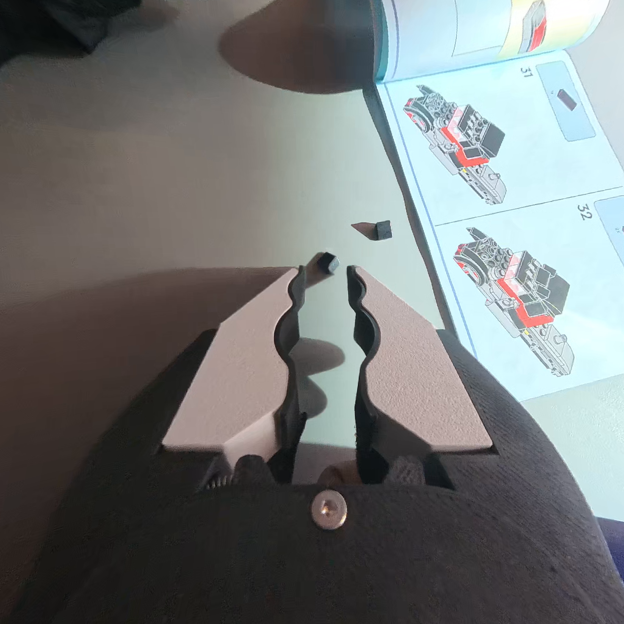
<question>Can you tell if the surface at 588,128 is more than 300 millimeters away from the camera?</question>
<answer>no</answer>
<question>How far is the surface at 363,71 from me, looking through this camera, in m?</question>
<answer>Close to 0.18 meters.</answer>
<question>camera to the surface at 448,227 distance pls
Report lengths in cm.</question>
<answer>That's 16 centimeters.</answer>
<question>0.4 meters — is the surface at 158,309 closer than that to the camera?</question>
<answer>yes</answer>
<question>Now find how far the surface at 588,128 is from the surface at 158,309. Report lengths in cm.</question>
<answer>27 centimeters</answer>
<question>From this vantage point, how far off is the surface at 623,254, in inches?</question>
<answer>6 inches from the camera.</answer>
